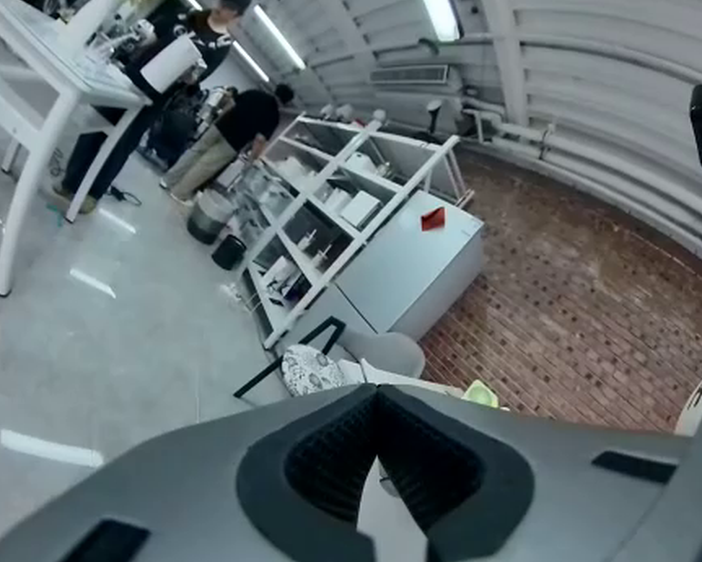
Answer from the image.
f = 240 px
point (409, 207) observed depth: 1.54 m
distance camera to point (313, 152): 2.55 m
farther from viewpoint point (316, 196) vs point (515, 308): point (316, 196)
depth of point (303, 276): 2.15 m
point (318, 93)-point (440, 114) closer to camera: point (440, 114)
3D dist point (318, 93) to point (440, 114): 3.71 m
